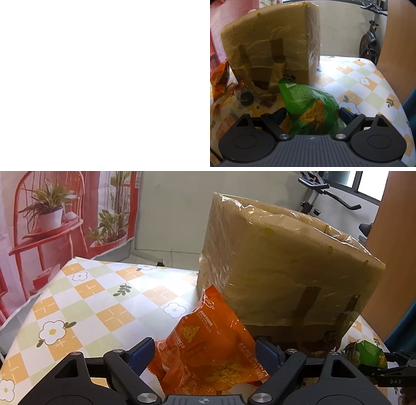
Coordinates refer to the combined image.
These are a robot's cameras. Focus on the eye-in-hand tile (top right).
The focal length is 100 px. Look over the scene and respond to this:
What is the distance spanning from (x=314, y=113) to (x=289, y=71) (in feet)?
0.428

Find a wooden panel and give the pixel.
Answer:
(396, 51)

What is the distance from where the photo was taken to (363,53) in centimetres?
117.0

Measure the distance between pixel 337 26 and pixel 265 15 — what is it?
1.501 meters

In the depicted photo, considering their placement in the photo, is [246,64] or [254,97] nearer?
[246,64]

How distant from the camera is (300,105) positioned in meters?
0.117

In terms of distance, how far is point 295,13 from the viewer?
0.126 m

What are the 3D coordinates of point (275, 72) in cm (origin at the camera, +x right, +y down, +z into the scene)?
(-7.9, -3.0, 19.7)

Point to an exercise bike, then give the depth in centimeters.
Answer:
[369, 41], 94.2 centimeters

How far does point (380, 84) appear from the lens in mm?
281

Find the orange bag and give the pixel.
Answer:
(220, 79)

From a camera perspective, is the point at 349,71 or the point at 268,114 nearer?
the point at 268,114

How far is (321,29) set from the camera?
1.360 metres

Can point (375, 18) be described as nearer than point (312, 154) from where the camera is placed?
No

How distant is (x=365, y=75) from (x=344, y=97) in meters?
0.154

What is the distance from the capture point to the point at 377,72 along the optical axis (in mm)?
348

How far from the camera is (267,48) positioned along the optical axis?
0.579 ft

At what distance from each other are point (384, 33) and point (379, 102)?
1.334 metres

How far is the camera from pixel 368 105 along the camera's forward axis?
221mm

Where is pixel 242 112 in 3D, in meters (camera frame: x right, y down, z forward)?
(-0.195, 0.074, 0.211)

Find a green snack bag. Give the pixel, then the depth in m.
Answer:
[305, 101], 0.119 m
